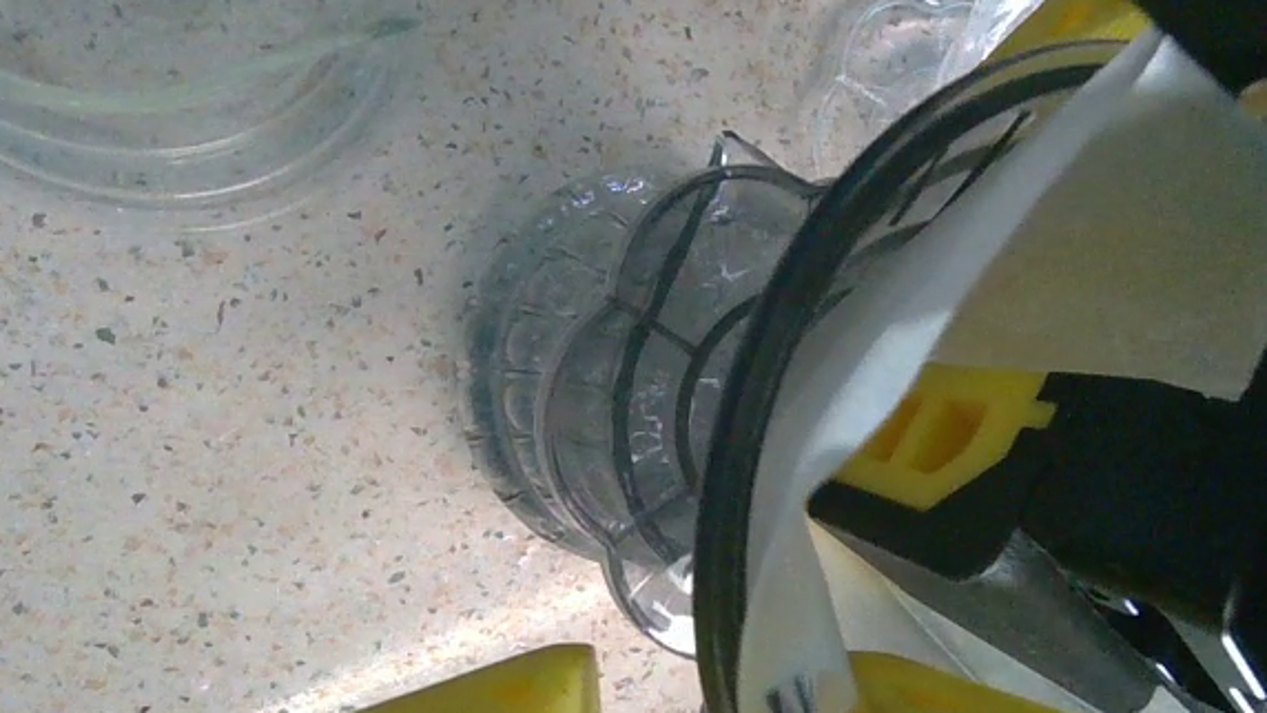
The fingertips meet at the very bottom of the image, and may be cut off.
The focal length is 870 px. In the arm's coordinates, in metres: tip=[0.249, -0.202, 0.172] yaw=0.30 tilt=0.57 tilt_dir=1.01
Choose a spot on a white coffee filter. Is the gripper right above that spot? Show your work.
White coffee filter: pixel (1146, 224)
Spot straight below the gripper: (715, 694)
Offset right in the picture ≈ 0.030 m
Offset up in the picture ≈ 0.048 m
Picture right, in the arm's axes = (cos(yaw), sin(yaw)) = (cos(0.30), sin(0.30)) = (0.955, 0.296)
Picture up, in the arm's axes = (-sin(yaw), cos(yaw)) = (-0.296, 0.955)
Move = offset right * picture right + offset up * picture up = 0.030 * (0.955, 0.296) + 0.048 * (-0.296, 0.955) = (0.014, 0.055) m
Target = tip + move = (0.249, -0.202) + (0.014, 0.055) = (0.263, -0.147) m
Distance to move = sqrt(0.014^2 + 0.055^2) = 0.057 m
Lined up (within 0.02 m)? 0.057 >= 0.02, so no
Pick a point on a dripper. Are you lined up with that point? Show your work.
Dripper: pixel (732, 514)
Spot straight below the gripper: (715, 694)
Offset right in the picture ≈ -0.004 m
Offset up in the picture ≈ 0.023 m
Picture right, in the arm's axes = (cos(yaw), sin(yaw)) = (cos(0.30), sin(0.30)) = (0.955, 0.296)
Picture up, in the arm's axes = (-sin(yaw), cos(yaw)) = (-0.296, 0.955)
Move = offset right * picture right + offset up * picture up = -0.004 * (0.955, 0.296) + 0.023 * (-0.296, 0.955) = (-0.011, 0.021) m
Target = tip + move = (0.249, -0.202) + (-0.011, 0.021) = (0.238, -0.181) m
Distance to move = sqrt((-0.011)^2 + 0.021^2) = 0.024 m
Lined up (within 0.02 m)? 0.024 >= 0.02, so no
